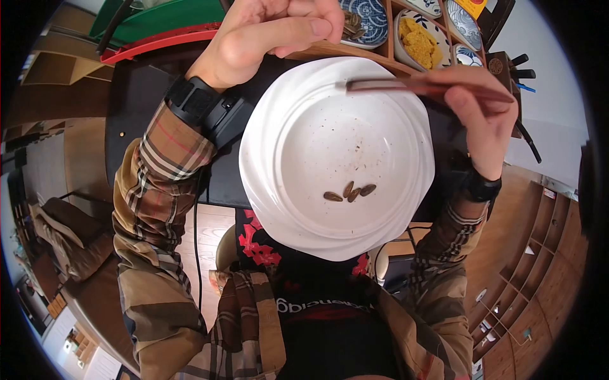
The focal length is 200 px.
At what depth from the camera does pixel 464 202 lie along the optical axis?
0.183 metres

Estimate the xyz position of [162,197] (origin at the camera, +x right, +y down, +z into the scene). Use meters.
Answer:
(-0.137, 0.008, 0.165)

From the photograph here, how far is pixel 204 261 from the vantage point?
1070 mm

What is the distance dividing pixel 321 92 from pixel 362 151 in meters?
0.090

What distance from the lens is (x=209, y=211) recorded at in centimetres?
103.1

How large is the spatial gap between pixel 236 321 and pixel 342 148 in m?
0.255

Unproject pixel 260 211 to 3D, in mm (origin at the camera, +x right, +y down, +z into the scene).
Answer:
(-36, 22, 193)

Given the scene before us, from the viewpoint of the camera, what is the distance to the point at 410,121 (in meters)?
0.177

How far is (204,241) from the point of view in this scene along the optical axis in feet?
3.365

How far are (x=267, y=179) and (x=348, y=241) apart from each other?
114 mm

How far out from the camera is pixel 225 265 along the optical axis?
49.7cm

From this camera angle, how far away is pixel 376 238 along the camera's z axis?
0.214 meters

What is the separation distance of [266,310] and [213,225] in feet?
3.050

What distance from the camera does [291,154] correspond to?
209 millimetres

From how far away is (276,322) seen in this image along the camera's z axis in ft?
0.651

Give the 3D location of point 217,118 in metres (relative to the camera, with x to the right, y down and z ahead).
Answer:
(-0.073, -0.066, 0.162)
